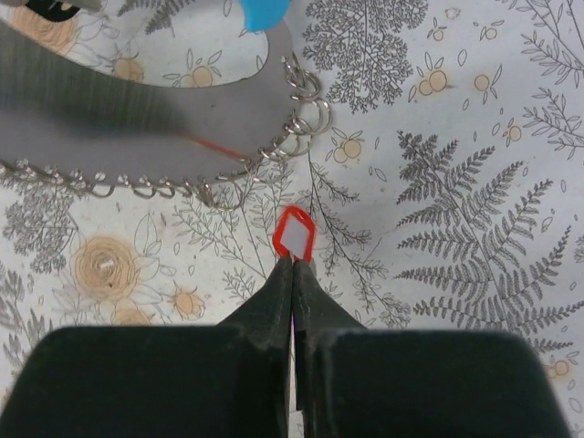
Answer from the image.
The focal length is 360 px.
Q: Tell me whether the spot at 32,405 is closer to the camera than the spot at 212,17.
(1) No (2) Yes
A: (2) Yes
Q: Measure how far the spot at 32,405 and the spot at 385,251 are from each other.
(1) 7.5 inches (2) 5.4 inches (3) 10.6 inches (4) 14.8 inches
A: (1) 7.5 inches
Q: the depth at the spot at 385,251?
(1) 8.1 inches (2) 14.9 inches (3) 4.4 inches (4) 27.4 inches
A: (1) 8.1 inches
Q: Q: distance between the spot at 482,232 and the spot at 81,268?
(1) 9.4 inches (2) 4.7 inches
A: (1) 9.4 inches
Q: What's the range from the camera to the spot at 81,268?
(1) 18.2 inches (2) 8.5 inches (3) 38.8 inches (4) 4.0 inches
A: (2) 8.5 inches
Q: What's the distance to the spot at 423,112 from the camera position?
(1) 1.6 inches (2) 3.6 inches (3) 7.8 inches
A: (3) 7.8 inches
Q: What is the Euclidean distance between the spot at 212,17 and the spot at 423,112?
(1) 2.0 inches (2) 1.3 inches (3) 5.1 inches (4) 3.2 inches
A: (3) 5.1 inches
Q: What distance is the spot at 196,292 from the camera at?
(1) 12.7 inches (2) 8.4 inches
A: (2) 8.4 inches
